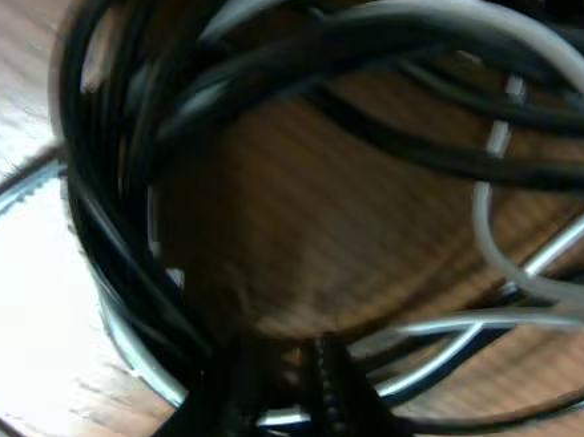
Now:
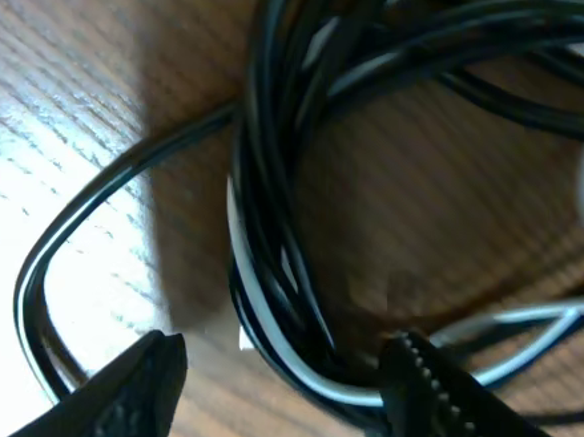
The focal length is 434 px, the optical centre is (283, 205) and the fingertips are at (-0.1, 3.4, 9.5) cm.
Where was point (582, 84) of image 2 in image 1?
[455, 103]
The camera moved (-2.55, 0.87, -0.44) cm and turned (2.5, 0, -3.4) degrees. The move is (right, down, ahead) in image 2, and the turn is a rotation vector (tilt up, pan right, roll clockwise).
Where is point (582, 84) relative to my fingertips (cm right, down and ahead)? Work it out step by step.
Match in image 1: (455, 103)
Lens distortion: small
Corrected for the turn = (455, 103) rotated by (-2.5, 0, 3.4) degrees = (459, 133)
Shift in x = 459 − 582 = -123 px
Pixels from centre = 459 − 283 = 176 px
Depth = (focal length × move right − pixels from centre × move ahead) ÷ shift = (434 × (-2.55) − 176 × (-0.44)) ÷ (-123) = (-1106.7 − (-77.44)) ÷ (-123) = -1029.26 ÷ (-123) = 8.4 cm
Right of the camera = (x − centre x) × depth ÷ focal length = (582 − 283) × 8.4 ÷ 434 = 5.8 cm
Down from the camera = (y − centre y) × depth ÷ focal length = (84 − 205) × 8.4 ÷ 434 = -2.3 cm
Offset = (right, down, depth) − fingertips = (5.8, -2.3, 8.4) − (-0.1, 3.4, 9.5) = (5.9, -5.7, -1.1) cm
Between the fingers? no
